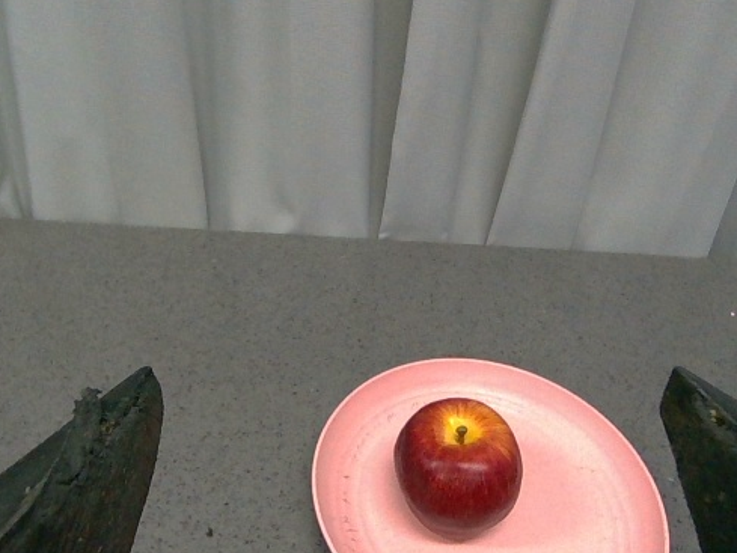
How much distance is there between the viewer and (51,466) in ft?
0.236

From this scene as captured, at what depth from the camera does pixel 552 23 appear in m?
0.568

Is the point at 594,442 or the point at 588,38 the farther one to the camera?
the point at 588,38

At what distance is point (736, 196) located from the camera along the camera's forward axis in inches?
27.93

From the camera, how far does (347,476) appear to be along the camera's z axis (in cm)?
40.9

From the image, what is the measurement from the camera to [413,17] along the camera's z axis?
0.565m

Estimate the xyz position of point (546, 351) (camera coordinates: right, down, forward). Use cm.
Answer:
(16.4, 7.0, 56.0)

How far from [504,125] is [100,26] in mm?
423

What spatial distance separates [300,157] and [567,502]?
0.435 meters

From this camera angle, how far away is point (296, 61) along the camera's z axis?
0.603 meters

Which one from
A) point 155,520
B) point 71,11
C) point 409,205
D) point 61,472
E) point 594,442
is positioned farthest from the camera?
point 409,205

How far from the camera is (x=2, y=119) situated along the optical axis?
0.652 metres

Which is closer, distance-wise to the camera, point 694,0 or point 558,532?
point 558,532

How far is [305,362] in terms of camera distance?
20.56 inches

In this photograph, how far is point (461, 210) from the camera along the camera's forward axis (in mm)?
700

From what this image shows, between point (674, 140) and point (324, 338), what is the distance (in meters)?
0.430

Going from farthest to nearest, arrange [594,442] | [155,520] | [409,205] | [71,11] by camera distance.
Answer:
1. [409,205]
2. [71,11]
3. [594,442]
4. [155,520]

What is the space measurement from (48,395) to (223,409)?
141mm

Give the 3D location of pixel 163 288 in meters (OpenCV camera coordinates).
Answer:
(-0.207, 0.012, 0.600)

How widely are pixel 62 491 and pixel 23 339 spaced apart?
1.736ft

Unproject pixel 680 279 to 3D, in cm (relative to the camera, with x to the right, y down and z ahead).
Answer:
(35.2, 0.3, 68.6)

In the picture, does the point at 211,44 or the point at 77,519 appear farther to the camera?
the point at 211,44

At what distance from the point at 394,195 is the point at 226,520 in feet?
1.323
